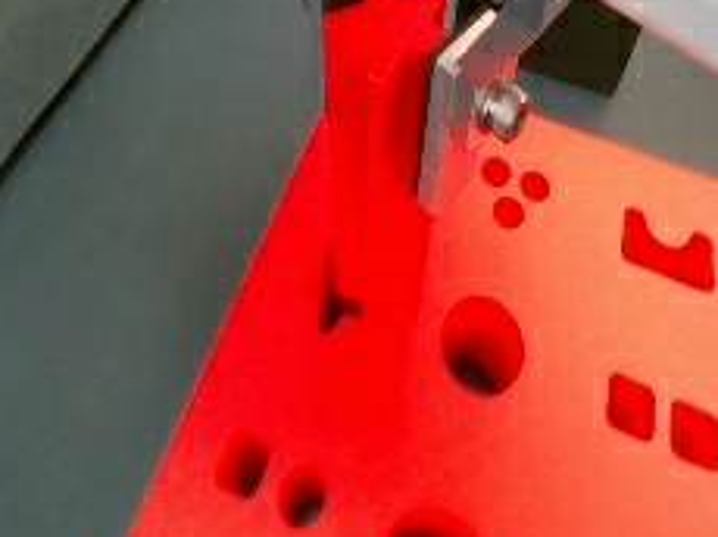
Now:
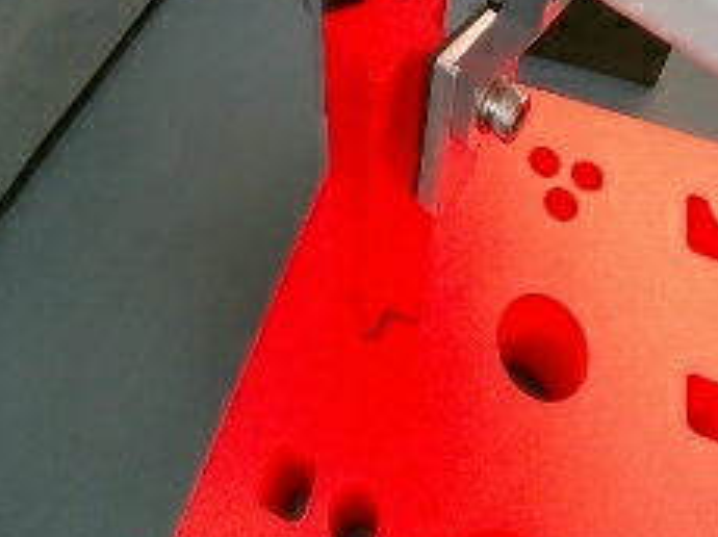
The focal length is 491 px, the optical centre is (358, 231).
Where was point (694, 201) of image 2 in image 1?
[631, 213]
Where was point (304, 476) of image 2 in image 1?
[261, 455]
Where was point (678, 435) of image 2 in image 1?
[598, 429]
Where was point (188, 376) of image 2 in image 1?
[161, 362]
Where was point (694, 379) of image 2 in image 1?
[617, 378]
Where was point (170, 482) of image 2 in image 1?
[141, 461]
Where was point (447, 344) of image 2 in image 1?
[396, 341]
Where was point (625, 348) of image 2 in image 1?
[558, 348]
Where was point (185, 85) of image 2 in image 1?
[165, 82]
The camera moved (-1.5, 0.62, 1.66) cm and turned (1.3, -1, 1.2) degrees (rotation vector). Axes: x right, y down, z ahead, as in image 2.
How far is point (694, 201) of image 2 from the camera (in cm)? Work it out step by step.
Match in image 1: (631, 213)
Lens distortion: small
Without the rotation = (631, 213) rotated by (-1.3, 1, -1.2) degrees = (642, 218)
Parallax in x = 642 - 694 = -52 px
Pixels from centre = 642 - 358 = 284 px
Depth = (focal length × move right - pixels from centre × move ahead) / parallax = (491 × (-1.5) - 284 × 1.66) / (-52) = (-736.5 - 471.44) / (-52) = -1207.94 / (-52) = 23.2 cm
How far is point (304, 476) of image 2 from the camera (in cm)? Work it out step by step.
Match in image 1: (261, 455)
Lens distortion: small, but non-square pixels can throw off triangulation
Depth ≈ 19.0 cm
